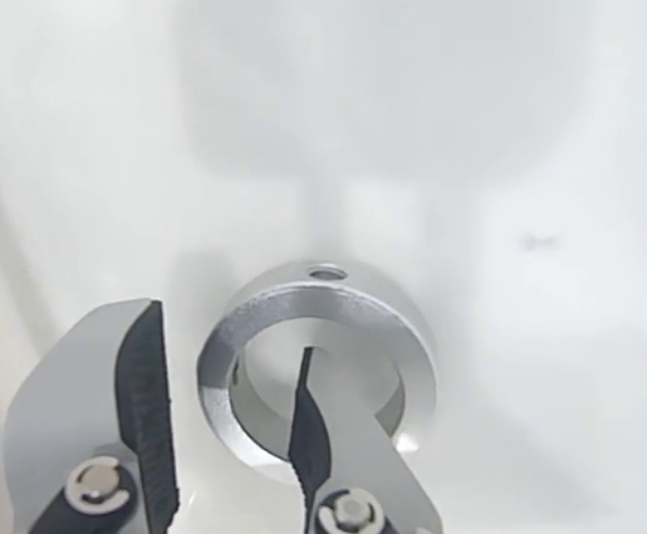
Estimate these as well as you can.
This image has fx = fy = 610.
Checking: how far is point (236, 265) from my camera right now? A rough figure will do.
Roughly 133 mm.
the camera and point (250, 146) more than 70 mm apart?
Yes.
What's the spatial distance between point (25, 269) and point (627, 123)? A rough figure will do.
Roughly 128 mm.
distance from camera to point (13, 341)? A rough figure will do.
Roughly 144 mm.
